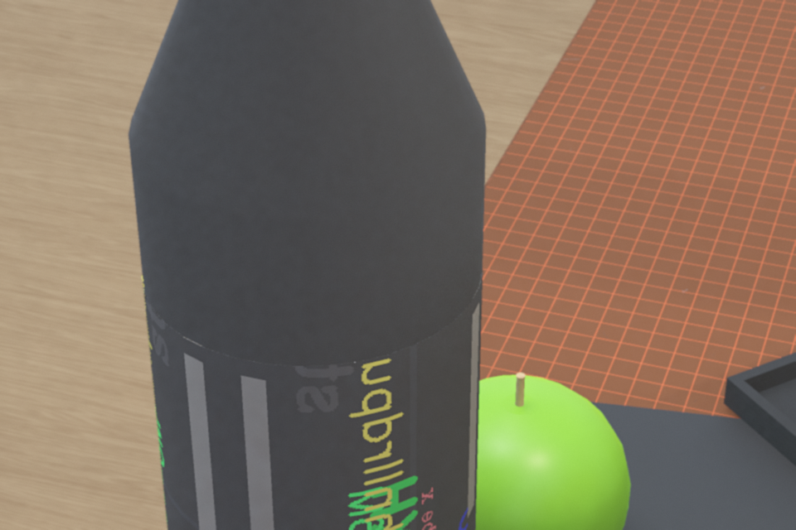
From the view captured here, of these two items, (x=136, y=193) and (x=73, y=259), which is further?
(x=73, y=259)

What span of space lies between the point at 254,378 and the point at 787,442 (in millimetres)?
256

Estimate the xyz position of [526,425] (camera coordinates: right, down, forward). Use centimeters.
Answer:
(3.6, 4.5, 49.4)

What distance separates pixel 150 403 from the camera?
175.9 centimetres

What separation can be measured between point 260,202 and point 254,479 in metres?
0.07

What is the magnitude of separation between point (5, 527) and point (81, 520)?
0.224ft

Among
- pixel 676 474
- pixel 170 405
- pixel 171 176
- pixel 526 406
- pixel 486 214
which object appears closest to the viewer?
pixel 171 176

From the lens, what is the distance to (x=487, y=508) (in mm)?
486

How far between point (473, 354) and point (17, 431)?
1.39m

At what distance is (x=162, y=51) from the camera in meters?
0.36

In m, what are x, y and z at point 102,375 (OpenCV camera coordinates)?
(-0.299, 0.112, 1.798)

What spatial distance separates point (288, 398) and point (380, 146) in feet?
0.20

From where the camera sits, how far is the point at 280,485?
386 millimetres

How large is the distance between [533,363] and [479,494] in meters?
0.14

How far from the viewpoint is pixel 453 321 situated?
0.38m

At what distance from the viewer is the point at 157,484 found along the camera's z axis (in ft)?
5.44

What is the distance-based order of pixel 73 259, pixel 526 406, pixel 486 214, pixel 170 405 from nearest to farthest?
pixel 170 405
pixel 526 406
pixel 486 214
pixel 73 259

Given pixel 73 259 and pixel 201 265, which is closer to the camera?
pixel 201 265

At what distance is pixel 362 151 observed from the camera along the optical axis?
34.7cm

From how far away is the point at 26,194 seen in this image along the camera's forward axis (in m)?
2.09

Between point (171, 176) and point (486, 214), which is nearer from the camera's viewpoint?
point (171, 176)

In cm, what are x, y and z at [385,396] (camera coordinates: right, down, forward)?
(-0.3, 2.8, 37.6)

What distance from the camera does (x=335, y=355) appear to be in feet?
1.20
